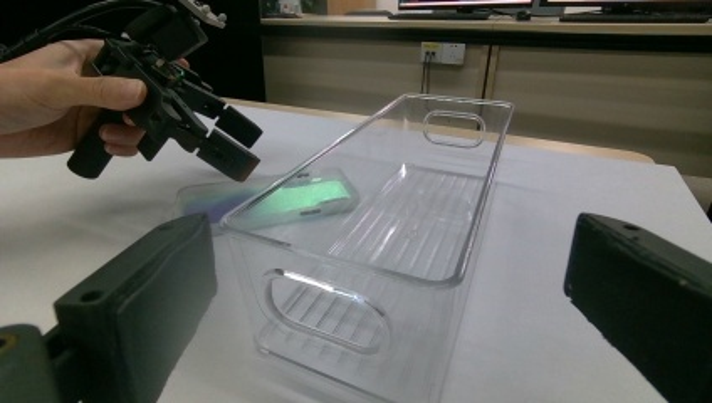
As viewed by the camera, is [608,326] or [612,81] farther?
[612,81]

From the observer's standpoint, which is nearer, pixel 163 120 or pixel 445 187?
pixel 163 120

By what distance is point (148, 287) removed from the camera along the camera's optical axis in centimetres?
6.1

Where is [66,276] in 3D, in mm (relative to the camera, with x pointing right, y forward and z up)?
(-187, 234, -48)

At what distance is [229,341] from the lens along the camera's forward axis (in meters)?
0.189

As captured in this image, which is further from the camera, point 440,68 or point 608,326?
point 440,68

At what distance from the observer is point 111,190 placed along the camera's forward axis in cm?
33.7

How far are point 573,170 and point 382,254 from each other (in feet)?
0.772

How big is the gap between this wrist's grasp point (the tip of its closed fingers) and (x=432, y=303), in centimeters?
3.1

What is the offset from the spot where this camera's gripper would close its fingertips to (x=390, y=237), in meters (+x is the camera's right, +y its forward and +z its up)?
(0.017, 0.154, -0.018)

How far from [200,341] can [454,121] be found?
0.277m

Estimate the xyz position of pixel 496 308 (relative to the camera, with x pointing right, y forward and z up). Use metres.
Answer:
(0.080, 0.205, -0.060)

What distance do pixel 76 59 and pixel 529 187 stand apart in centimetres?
36.6

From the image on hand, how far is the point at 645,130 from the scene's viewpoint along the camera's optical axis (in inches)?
50.38

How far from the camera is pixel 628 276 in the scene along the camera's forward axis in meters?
0.078

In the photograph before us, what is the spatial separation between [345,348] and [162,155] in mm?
347

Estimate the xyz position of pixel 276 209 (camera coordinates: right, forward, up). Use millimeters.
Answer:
(-39, 182, -3)

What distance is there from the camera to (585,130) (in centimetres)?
135.3

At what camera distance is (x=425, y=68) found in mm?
1449

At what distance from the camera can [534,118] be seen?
55.11 inches

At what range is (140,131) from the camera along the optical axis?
0.272m

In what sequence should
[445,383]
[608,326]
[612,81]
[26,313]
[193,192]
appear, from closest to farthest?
[608,326]
[445,383]
[26,313]
[193,192]
[612,81]

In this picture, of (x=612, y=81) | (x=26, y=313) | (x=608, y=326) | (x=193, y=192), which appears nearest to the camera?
(x=608, y=326)

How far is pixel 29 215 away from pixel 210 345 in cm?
23.4

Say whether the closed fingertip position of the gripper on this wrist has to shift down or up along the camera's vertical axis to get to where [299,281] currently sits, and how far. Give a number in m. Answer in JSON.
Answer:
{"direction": "down", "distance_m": 0.023}

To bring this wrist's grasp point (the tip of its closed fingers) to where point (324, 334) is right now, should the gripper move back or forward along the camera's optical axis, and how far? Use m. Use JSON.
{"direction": "forward", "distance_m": 0.049}
